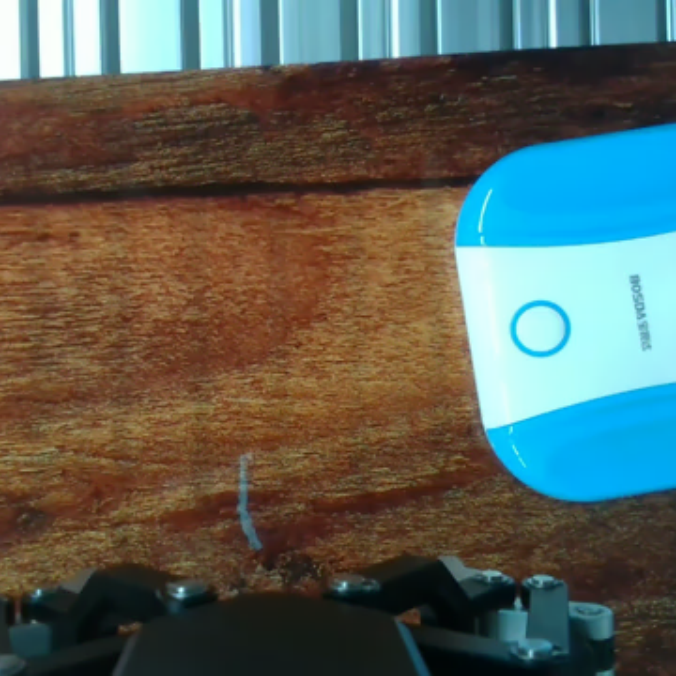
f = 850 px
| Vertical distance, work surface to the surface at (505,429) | 2.4cm |
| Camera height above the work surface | 42.7cm |
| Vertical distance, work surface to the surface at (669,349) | 3.5cm |
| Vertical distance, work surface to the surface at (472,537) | 0.0cm |
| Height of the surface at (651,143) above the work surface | 2.1cm |
